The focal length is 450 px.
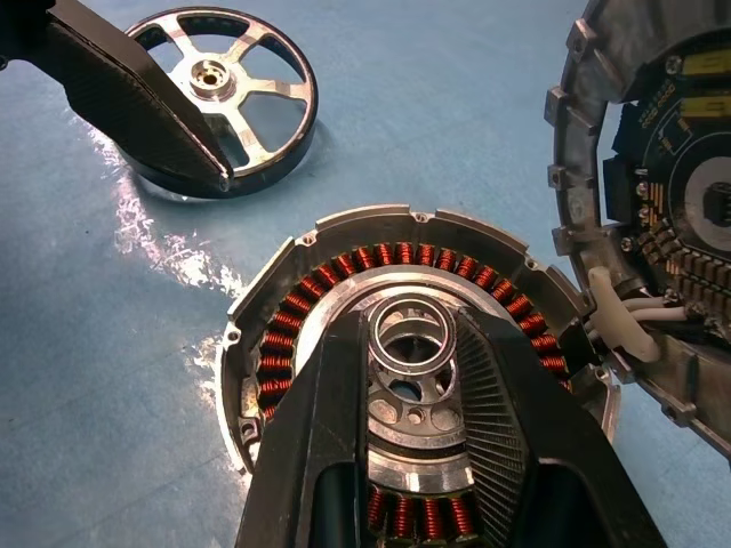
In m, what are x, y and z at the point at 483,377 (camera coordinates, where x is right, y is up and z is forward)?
(0.022, -0.019, 0.083)

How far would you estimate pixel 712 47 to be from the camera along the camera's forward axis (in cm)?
7.6

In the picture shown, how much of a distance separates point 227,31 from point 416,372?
0.184 m

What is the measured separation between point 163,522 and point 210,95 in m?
0.152

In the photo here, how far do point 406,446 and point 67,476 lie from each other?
9.5cm

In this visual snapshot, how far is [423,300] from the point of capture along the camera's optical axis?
0.383ft

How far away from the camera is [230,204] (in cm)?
18.1

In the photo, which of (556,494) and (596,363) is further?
(596,363)

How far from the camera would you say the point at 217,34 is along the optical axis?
8.16 inches

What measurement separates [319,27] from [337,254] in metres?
0.186

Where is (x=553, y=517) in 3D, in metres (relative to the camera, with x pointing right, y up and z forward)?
(0.026, -0.033, 0.062)

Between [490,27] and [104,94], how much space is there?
23.1 centimetres

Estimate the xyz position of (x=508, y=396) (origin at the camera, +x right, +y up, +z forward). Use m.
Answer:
(0.023, -0.019, 0.070)

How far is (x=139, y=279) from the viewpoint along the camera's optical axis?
0.159 metres

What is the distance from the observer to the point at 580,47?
9.4 centimetres

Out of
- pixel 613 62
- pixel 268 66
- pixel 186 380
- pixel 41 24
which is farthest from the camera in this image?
pixel 268 66

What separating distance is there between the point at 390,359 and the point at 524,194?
122 mm

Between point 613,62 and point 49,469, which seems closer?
point 613,62

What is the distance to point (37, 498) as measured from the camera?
11.9cm

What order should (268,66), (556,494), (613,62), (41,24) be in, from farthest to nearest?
(268,66)
(41,24)
(613,62)
(556,494)

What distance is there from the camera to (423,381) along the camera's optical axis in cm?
10.6

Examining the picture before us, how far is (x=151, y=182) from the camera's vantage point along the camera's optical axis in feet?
0.606

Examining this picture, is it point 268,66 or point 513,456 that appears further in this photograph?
point 268,66
